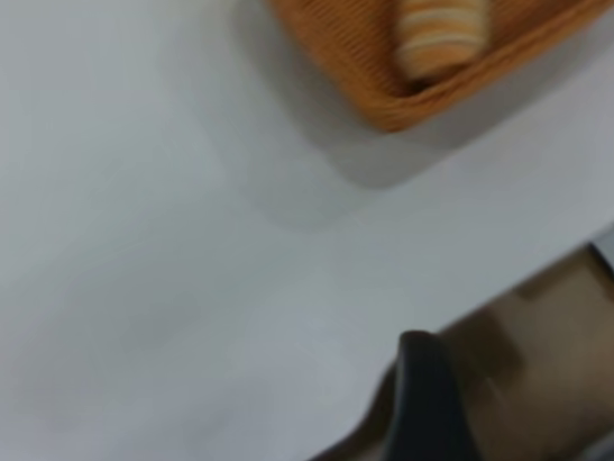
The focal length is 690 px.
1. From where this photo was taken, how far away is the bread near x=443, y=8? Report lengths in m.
around 0.468 m
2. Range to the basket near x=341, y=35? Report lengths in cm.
around 52.0 cm
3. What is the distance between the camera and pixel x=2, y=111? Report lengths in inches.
around 20.1 in
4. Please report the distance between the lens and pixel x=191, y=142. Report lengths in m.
around 0.501 m
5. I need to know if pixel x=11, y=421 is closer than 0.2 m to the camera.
no
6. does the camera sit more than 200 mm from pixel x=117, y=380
yes
